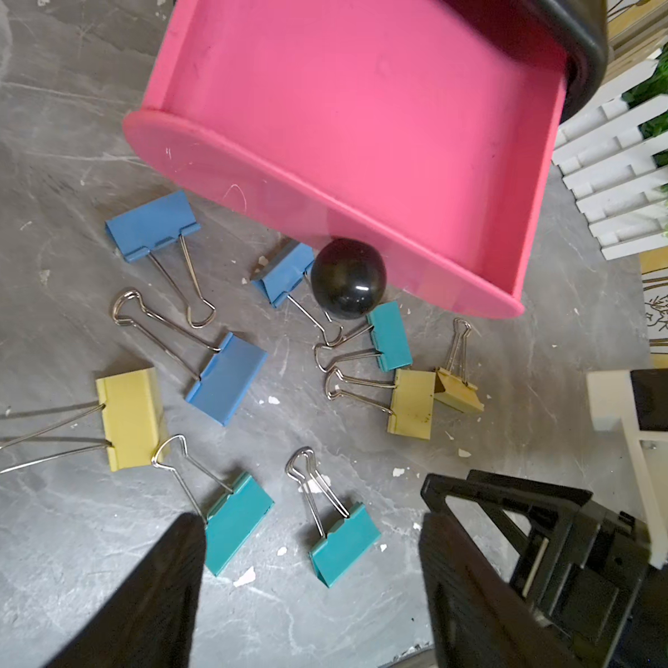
The distance separating the black knob at <350, 268> from the fingertips is 3.4 inches.
The distance separating the pale yellow binder clip at <131, 404> from the fingertips is 6.1 inches.
The distance separating the teal clip at <235, 516> from the fingertips is 6.1 inches.
